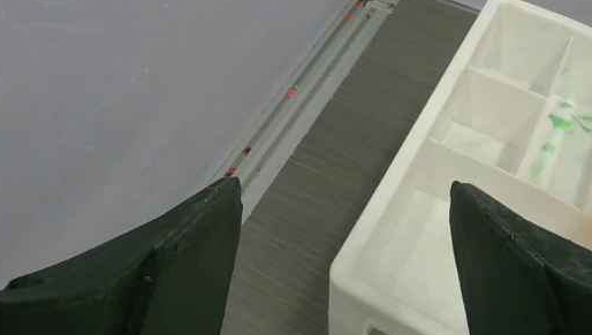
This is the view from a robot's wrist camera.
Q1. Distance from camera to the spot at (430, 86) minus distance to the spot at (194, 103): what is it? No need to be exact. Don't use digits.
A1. Four inches.

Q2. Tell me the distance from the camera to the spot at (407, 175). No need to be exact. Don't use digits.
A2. Ten inches.

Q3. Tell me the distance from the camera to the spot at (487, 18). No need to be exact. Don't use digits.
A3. Twelve inches.

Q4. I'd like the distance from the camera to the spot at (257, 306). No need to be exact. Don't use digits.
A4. Nineteen inches.

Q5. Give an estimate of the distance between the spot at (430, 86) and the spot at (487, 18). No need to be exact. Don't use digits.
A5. Twelve inches.

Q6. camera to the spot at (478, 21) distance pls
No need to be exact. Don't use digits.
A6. Twelve inches.

